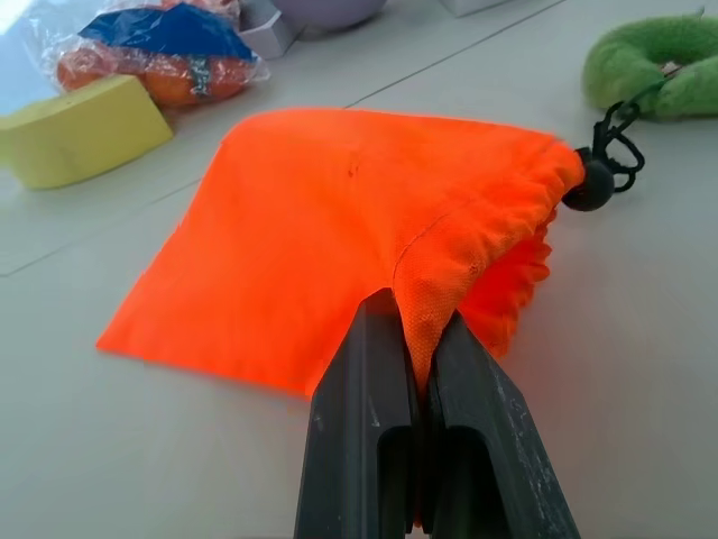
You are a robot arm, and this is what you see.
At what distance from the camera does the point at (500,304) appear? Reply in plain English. Maybe 117 mm.
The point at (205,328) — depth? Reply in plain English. The camera is 169 mm from the point at (205,328).
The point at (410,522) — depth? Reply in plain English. 64 mm, roughly.
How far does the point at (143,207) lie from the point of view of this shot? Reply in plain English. About 272 mm.
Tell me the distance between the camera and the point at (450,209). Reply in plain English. 95 mm from the camera.
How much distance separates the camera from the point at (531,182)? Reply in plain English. Depth: 109 mm.
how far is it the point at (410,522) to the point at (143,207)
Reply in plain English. Around 262 mm, point to point.
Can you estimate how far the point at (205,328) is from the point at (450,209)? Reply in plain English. It's about 113 mm.
